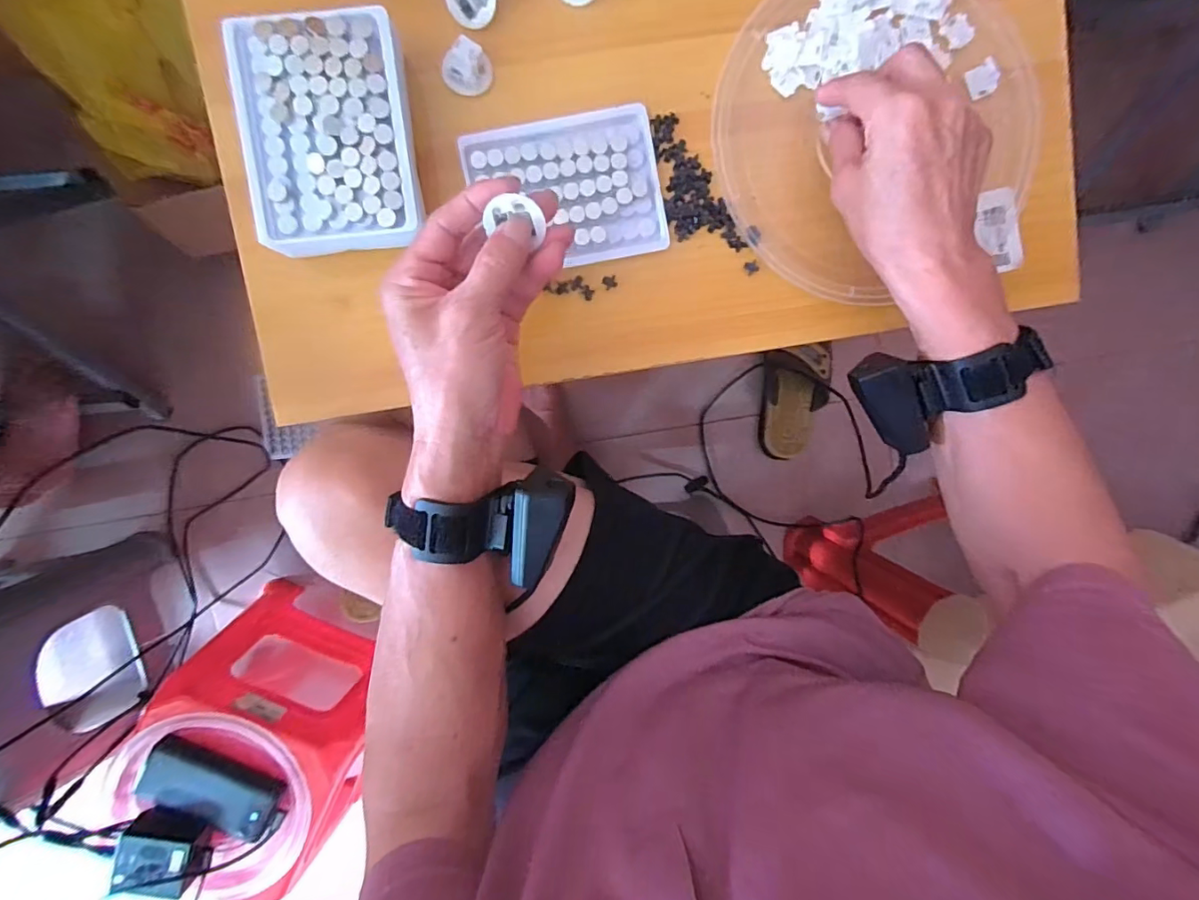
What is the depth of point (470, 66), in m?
0.333
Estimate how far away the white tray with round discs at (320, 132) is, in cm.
32.6
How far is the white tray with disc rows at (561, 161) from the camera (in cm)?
35.3
